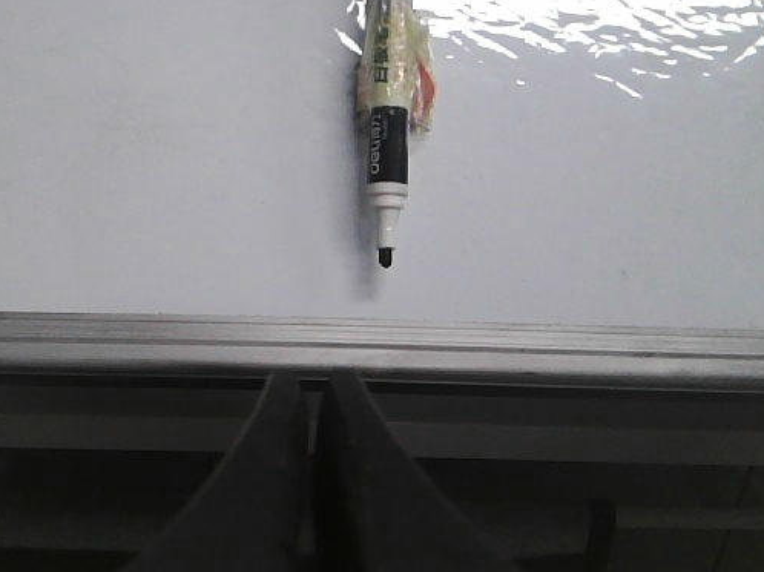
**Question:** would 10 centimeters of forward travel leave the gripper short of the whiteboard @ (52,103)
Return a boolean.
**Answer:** True

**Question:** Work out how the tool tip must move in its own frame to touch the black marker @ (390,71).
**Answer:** Right 3.1 centimeters, up 2.3 centimeters, forward 17.8 centimeters

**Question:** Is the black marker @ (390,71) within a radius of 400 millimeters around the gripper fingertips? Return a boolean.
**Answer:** True

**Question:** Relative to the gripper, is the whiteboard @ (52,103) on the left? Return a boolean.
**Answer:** True

